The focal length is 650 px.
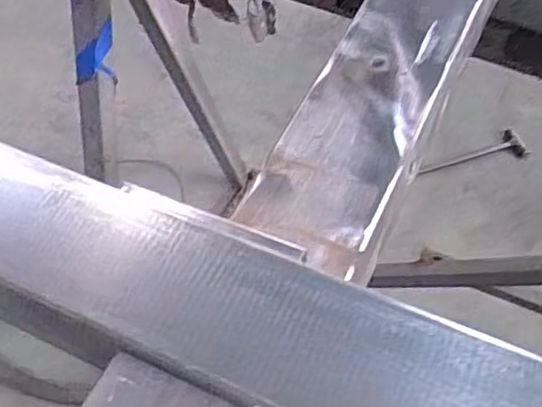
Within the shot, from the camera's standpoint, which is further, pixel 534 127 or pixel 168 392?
pixel 534 127

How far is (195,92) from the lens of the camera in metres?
0.908

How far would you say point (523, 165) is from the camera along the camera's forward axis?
1256 millimetres

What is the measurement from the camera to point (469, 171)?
1.251m

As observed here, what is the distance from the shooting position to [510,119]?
1307 mm

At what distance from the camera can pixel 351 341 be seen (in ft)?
0.544

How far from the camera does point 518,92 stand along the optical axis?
49.99 inches

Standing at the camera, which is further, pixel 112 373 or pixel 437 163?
pixel 437 163

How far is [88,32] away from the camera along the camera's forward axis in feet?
2.230

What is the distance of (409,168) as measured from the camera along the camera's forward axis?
0.270 metres

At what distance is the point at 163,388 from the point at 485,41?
1.266 feet

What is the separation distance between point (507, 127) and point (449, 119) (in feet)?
0.387

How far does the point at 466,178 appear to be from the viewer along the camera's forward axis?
4.146 feet

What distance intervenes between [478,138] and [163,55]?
712 millimetres

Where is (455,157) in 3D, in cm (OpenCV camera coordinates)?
(35.8, -8.9, 127.4)

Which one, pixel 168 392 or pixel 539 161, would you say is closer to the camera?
pixel 168 392

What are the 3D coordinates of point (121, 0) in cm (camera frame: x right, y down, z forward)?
(-17.2, -23.4, 75.3)

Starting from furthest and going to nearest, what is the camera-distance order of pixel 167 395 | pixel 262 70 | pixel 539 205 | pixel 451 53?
pixel 539 205 > pixel 262 70 > pixel 451 53 > pixel 167 395

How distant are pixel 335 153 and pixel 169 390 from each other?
0.124 meters

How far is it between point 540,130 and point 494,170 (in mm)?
136

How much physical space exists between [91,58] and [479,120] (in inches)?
33.12

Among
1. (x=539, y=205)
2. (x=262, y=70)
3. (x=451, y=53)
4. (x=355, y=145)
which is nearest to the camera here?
(x=355, y=145)

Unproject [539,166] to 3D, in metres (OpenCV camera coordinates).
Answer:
(0.508, -0.069, 1.245)
